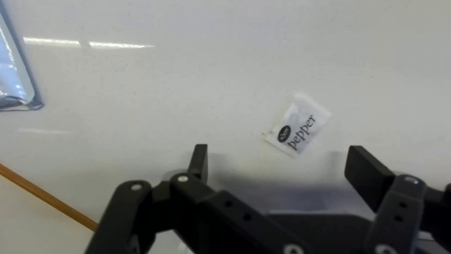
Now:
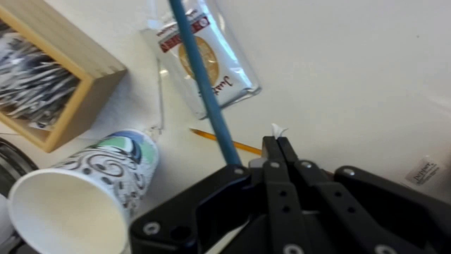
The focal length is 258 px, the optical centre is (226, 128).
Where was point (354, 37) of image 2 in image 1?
[176, 79]
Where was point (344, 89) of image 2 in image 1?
[155, 142]
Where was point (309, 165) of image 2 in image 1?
on the gripper
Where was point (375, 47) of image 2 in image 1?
[202, 103]
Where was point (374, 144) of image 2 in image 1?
hidden
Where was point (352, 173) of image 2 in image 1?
on the gripper
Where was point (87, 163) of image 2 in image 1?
out of view
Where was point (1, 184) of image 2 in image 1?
out of view
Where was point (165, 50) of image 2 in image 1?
out of view
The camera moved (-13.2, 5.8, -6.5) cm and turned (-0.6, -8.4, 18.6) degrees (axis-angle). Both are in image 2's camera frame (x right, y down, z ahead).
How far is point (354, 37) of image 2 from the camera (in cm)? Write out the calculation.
In image 1: (176, 79)
Lens distortion: small
With the camera's turn undone = (176, 79) rotated by (0.6, 8.4, -18.6) degrees = (201, 89)
Parallax in x = 201 - 354 = -153 px
Pixels from centre = 201 - 226 = -25 px
Depth = (focal length * move right - pixels from centre * move ahead) / parallax = (258 * (-13.2) - (-25) * (-6.5)) / (-153) = (-3405.6 - 162.5) / (-153) = -3568.1 / (-153) = 23.3 cm
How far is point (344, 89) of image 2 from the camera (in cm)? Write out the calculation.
In image 1: (155, 142)
Lens distortion: small
With the camera's turn undone = (155, 142) rotated by (0.6, 8.4, -18.6) degrees = (201, 154)
Parallax in x = 201 - 344 = -143 px
Pixels from centre = 201 - 226 = -25 px
Depth = (focal length * move right - pixels from centre * move ahead) / parallax = (258 * (-13.2) - (-25) * (-6.5)) / (-143) = (-3405.6 - 162.5) / (-143) = -3568.1 / (-143) = 25.0 cm
